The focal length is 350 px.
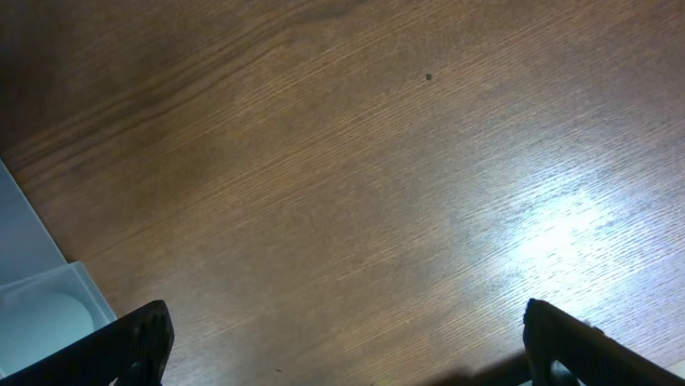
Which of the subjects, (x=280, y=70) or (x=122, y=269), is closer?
(x=280, y=70)

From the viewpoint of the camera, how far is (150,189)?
0.915 ft

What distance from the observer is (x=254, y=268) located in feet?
0.948

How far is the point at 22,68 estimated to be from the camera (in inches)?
10.42

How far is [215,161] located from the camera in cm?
27.5

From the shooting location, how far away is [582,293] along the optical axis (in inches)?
11.42

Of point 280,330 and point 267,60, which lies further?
point 280,330

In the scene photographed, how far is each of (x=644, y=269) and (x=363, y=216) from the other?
0.771ft

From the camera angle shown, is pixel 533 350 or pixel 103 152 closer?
pixel 533 350

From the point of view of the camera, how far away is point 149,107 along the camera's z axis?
0.881 feet

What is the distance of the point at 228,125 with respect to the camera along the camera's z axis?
0.270 metres

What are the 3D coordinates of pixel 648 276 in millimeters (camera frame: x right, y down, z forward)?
(252, 68, 287)

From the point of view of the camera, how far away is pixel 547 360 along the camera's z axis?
81mm

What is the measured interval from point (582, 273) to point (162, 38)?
0.380m

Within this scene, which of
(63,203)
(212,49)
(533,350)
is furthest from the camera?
(63,203)

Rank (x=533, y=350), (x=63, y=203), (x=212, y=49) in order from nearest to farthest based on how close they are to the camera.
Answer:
(x=533, y=350) → (x=212, y=49) → (x=63, y=203)

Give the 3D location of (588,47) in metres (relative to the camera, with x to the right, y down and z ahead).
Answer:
(0.182, -0.108, 0.258)

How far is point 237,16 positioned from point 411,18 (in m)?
0.128

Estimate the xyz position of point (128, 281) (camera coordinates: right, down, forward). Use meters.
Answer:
(-0.181, 0.075, 0.292)

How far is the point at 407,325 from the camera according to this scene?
0.971 ft

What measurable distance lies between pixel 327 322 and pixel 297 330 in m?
0.027

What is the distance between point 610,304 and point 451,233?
5.91 inches

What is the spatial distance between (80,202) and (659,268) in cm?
47.6
